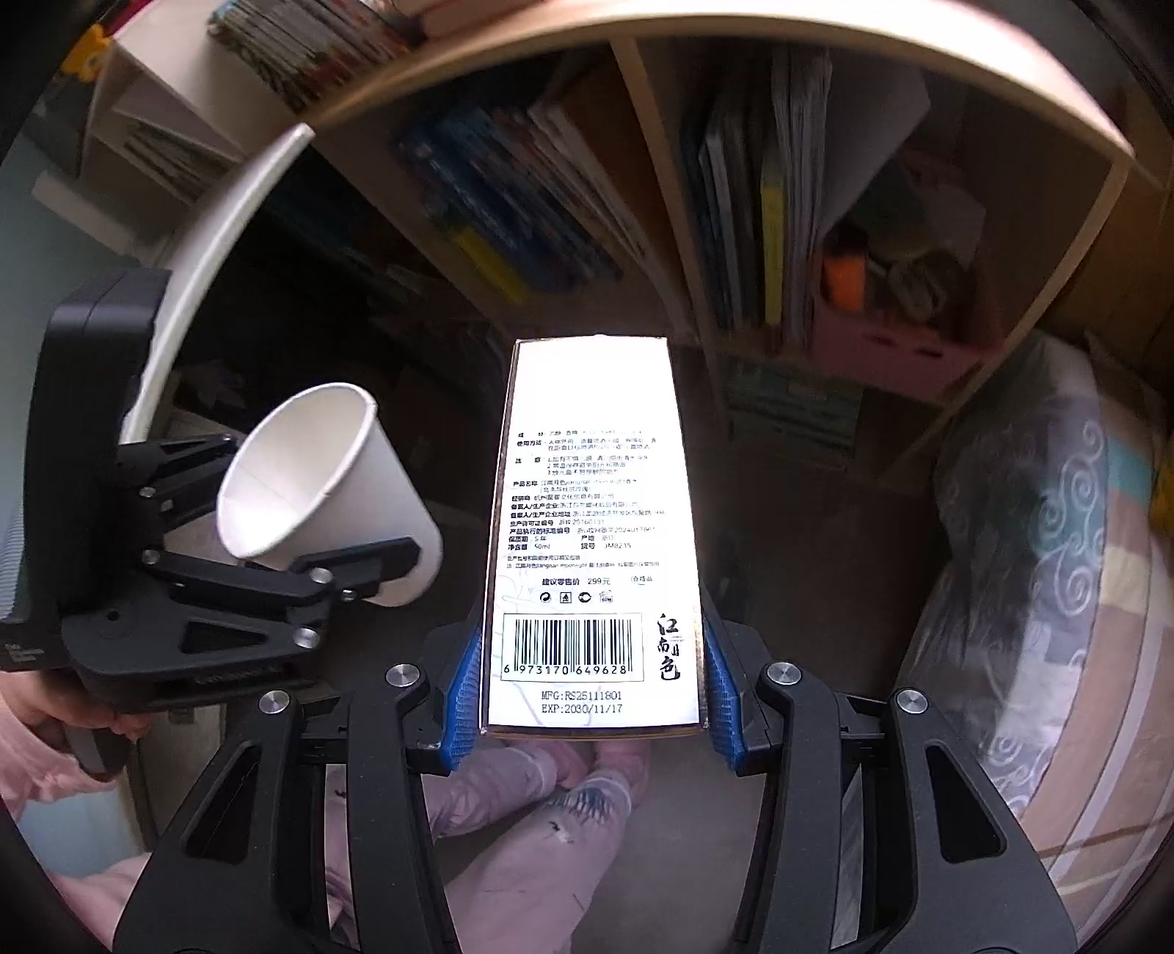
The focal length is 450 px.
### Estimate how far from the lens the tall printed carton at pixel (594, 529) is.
9.7 centimeters

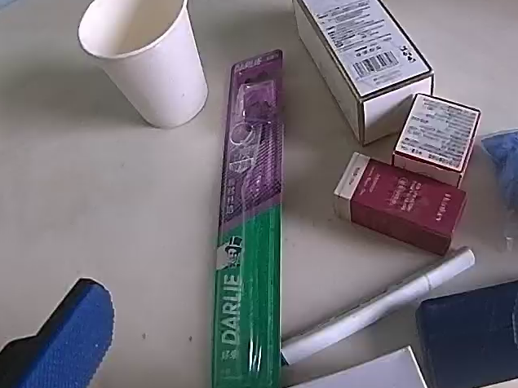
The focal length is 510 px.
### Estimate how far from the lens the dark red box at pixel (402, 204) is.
24.7 centimeters

